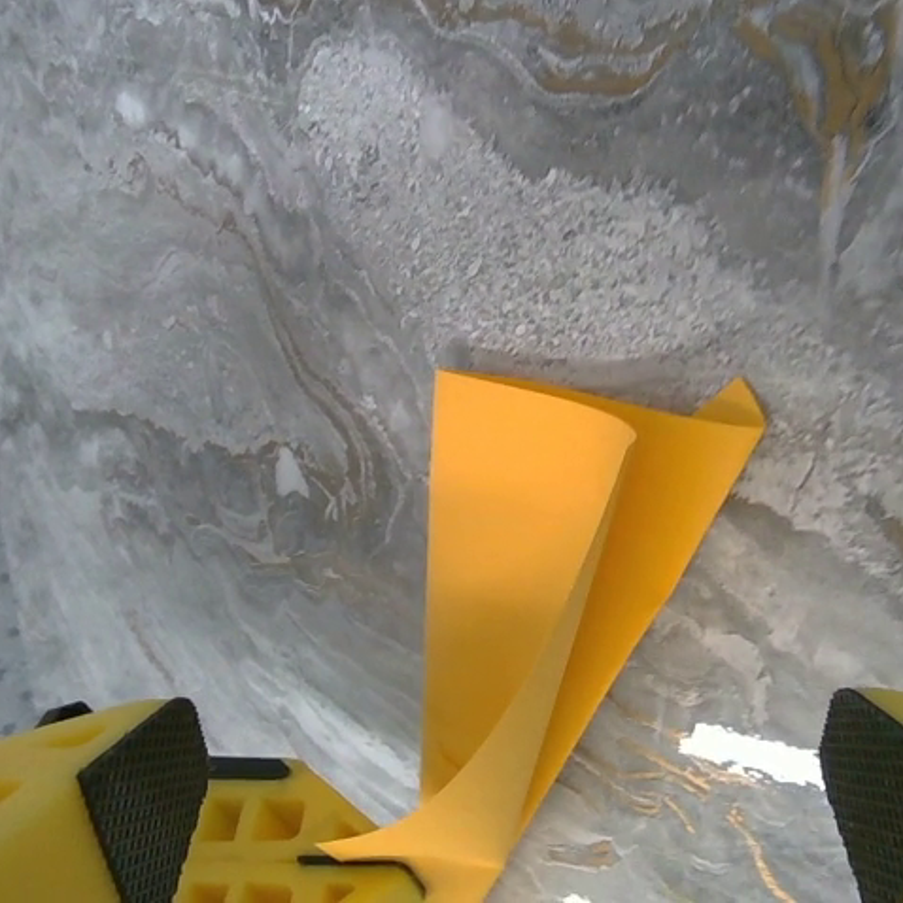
Question: How far forward is the orange-yellow paper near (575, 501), measured from the fingertips along where the gripper points?
Answer: About 70 millimeters along the axis.

Question: In which direction and by how much should the end effector translate sideways to align with the orange-yellow paper?
Answer: Probably 14 millimeters to the right.

